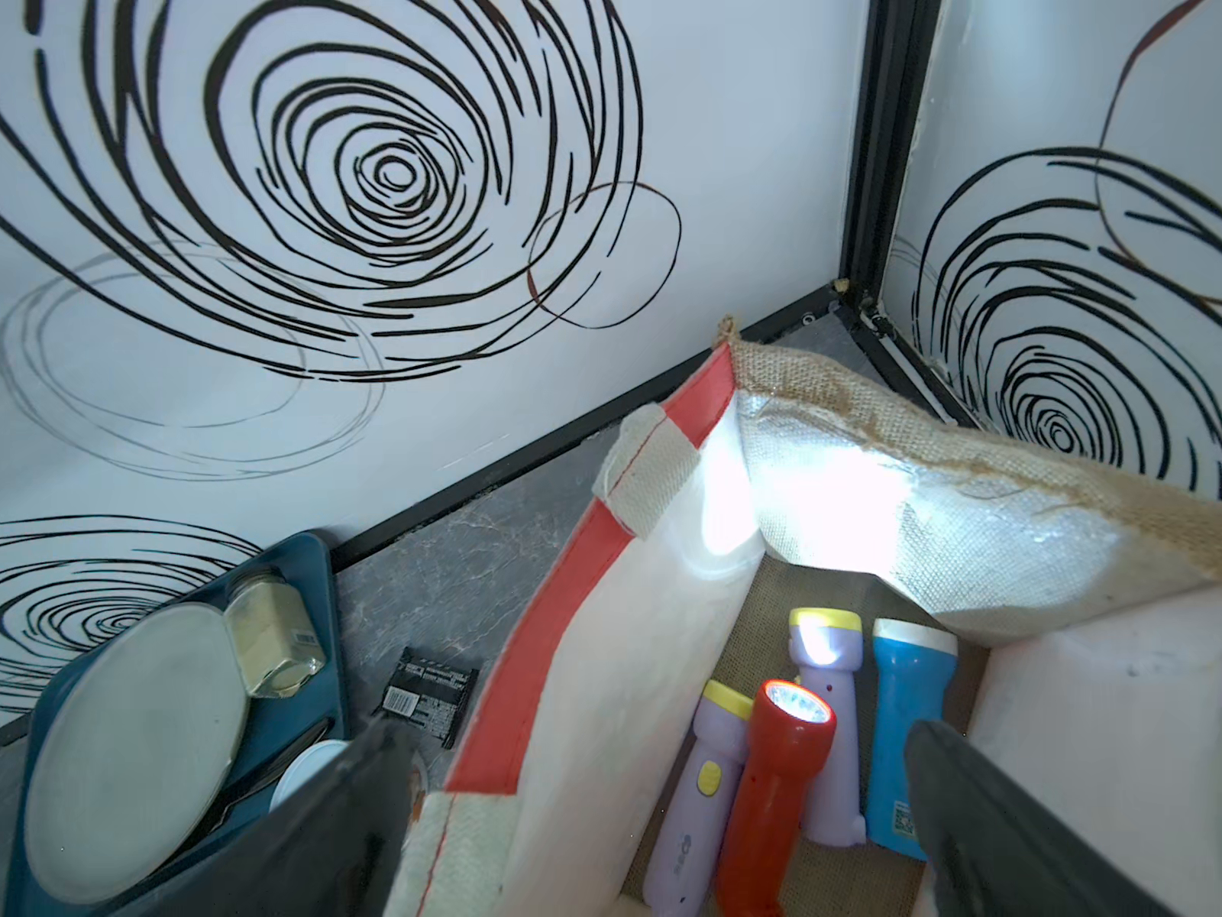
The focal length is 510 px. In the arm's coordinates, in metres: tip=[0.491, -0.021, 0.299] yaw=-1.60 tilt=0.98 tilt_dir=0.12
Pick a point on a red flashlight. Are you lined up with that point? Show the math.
Red flashlight: pixel (790, 727)
Where the gripper would land, going straight down: (748, 757)
Error right in the picture ≈ 0.025 m
Error up in the picture ≈ 0.013 m
Picture right, in the arm's axes = (cos(yaw), sin(yaw)) = (cos(-1.60), sin(-1.60)) = (-0.029, -1.000)
Picture up, in the arm's axes = (-sin(yaw), cos(yaw)) = (1.000, -0.029)
Move = error right × picture right + error up × picture up = 0.025 × (-0.029, -1.000) + 0.013 × (1.000, -0.029) = (0.012, -0.025) m
Target = tip + move = (0.491, -0.021) + (0.012, -0.025) = (0.503, -0.046) m
Length of the move = √(0.012² + (-0.025)²) = 0.028 m
Lined up (within 0.02 m)? 0.028 ≥ 0.02, so no
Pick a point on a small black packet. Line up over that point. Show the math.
Small black packet: pixel (428, 689)
Where the gripper would land, going straight down: (748, 757)
Error right in the picture ≈ -0.246 m
Error up in the picture ≈ 0.041 m
Picture right, in the arm's axes = (cos(yaw), sin(yaw)) = (cos(-1.60), sin(-1.60)) = (-0.029, -1.000)
Picture up, in the arm's axes = (-sin(yaw), cos(yaw)) = (1.000, -0.029)
Move = error right × picture right + error up × picture up = -0.246 × (-0.029, -1.000) + 0.041 × (1.000, -0.029) = (0.048, 0.245) m
Target = tip + move = (0.491, -0.021) + (0.048, 0.245) = (0.539, 0.224) m
Length of the move = √(0.048² + 0.245²) = 0.250 m
Lined up before moving (within 0.02 m)? 0.250 ≥ 0.02, so no
